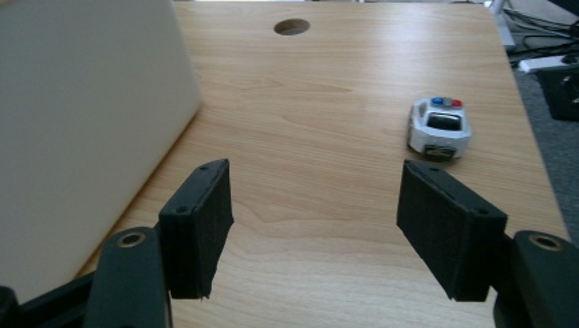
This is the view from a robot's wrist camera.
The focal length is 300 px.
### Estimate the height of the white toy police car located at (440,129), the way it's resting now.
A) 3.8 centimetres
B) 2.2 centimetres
A) 3.8 centimetres

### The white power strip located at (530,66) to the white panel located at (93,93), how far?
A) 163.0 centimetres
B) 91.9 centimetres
A) 163.0 centimetres

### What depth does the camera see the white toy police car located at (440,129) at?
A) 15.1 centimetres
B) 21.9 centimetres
B) 21.9 centimetres

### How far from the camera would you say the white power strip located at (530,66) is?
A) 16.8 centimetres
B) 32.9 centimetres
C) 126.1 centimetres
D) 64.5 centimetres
C) 126.1 centimetres

